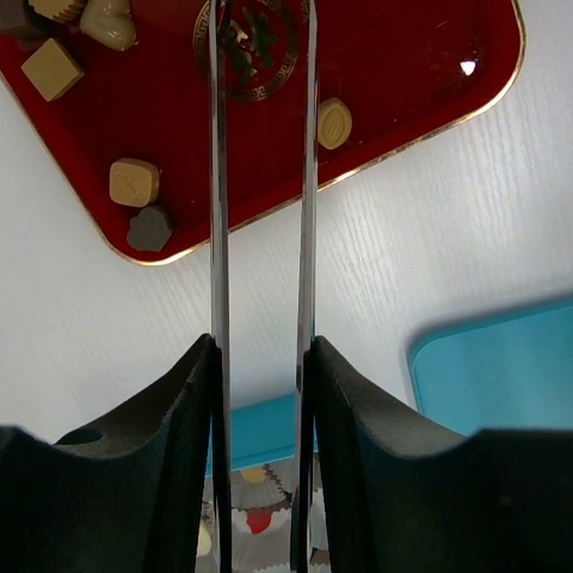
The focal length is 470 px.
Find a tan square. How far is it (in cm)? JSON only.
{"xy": [53, 72], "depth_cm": 23.9}
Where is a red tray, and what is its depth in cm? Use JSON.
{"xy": [417, 66], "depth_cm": 23.8}
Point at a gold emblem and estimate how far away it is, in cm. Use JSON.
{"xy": [260, 41], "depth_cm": 24.0}
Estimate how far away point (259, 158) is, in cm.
26.3
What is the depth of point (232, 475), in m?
0.324
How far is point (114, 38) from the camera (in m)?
0.236
